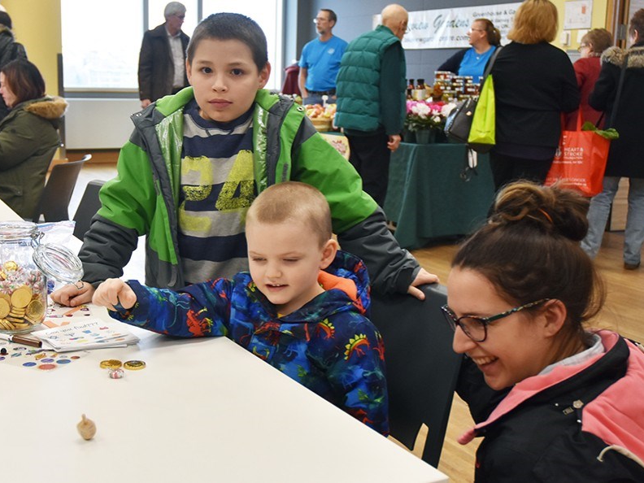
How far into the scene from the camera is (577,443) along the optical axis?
3.25 ft

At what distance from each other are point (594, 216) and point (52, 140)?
3.41 meters

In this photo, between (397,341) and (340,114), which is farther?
(340,114)

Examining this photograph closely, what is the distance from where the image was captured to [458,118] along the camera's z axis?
4428mm

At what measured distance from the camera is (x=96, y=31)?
384 inches

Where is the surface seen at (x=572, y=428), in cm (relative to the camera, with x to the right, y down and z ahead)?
(34, 25, 102)

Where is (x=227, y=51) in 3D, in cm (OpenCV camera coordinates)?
(-22, -43, 170)

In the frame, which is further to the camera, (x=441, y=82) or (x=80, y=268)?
(x=441, y=82)

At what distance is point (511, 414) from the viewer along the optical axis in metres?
1.10

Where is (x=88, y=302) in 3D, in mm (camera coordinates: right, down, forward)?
(-506, 133, 1613)

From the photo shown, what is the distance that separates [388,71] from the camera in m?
4.75

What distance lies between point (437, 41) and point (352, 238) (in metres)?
7.80

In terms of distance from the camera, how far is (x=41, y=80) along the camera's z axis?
407cm

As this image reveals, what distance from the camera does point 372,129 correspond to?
15.8ft

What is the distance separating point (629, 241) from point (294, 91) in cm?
502

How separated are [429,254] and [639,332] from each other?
1754 mm

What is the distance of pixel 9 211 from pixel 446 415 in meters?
1.68

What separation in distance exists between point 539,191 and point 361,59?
3.74m

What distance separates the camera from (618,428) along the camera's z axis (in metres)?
1.00

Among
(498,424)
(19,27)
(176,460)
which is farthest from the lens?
(19,27)

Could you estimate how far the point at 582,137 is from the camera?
4.46 meters

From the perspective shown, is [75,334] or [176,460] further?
[75,334]

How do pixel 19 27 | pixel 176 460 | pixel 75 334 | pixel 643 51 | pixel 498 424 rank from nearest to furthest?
pixel 176 460
pixel 498 424
pixel 75 334
pixel 643 51
pixel 19 27
